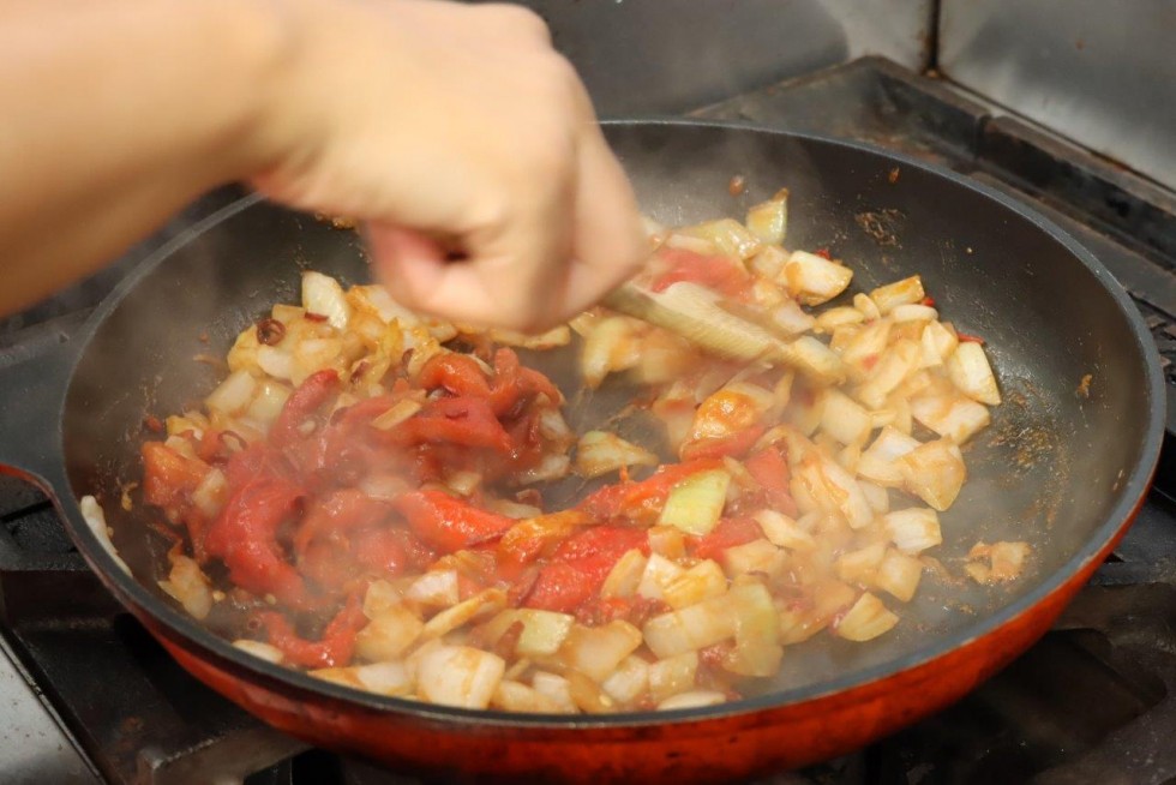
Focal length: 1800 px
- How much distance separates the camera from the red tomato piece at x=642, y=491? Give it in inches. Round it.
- 20 in
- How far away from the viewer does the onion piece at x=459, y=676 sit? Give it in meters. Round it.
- 0.45 m
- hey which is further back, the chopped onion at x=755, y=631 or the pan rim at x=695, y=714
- the chopped onion
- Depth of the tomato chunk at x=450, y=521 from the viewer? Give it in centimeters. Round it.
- 51 cm
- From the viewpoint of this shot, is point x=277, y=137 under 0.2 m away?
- no
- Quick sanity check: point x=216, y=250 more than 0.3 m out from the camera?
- yes
